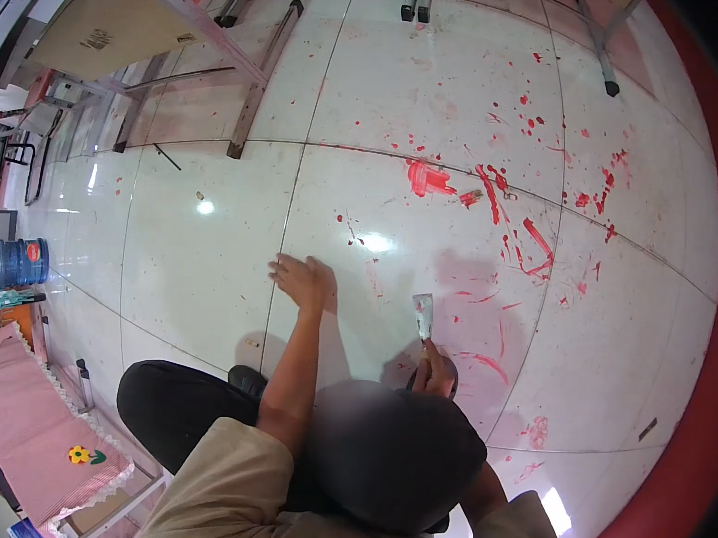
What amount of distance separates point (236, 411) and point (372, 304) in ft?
1.16

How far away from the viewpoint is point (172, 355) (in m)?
0.71

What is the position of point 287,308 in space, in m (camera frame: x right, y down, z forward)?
(-0.164, 0.091, 0.638)

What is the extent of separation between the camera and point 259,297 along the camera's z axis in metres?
0.64

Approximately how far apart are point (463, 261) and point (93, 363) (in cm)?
152.3

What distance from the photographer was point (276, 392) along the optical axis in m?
0.38

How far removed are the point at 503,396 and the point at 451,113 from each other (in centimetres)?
66.2

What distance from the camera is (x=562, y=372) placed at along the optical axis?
0.54m

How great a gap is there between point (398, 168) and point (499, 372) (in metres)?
0.51

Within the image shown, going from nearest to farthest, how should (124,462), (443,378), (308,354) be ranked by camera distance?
(308,354) < (443,378) < (124,462)

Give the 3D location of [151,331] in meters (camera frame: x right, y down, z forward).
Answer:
(-0.664, 0.197, 0.724)

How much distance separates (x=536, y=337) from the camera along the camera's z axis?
0.55 m

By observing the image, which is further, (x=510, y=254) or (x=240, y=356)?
(x=240, y=356)

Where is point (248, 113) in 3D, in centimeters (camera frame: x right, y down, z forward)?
(-26.5, -39.4, 59.6)

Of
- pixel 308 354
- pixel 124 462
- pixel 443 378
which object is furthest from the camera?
pixel 124 462

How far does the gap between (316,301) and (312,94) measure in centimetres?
49.6

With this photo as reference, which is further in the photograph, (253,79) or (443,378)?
(253,79)

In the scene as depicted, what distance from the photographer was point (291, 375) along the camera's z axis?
15.98 inches

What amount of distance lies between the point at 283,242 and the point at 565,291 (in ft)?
2.19

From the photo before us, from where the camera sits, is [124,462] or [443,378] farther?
[124,462]

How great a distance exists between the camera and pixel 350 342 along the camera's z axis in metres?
0.61

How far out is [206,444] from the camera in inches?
9.90

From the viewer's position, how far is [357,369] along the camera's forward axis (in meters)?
0.61
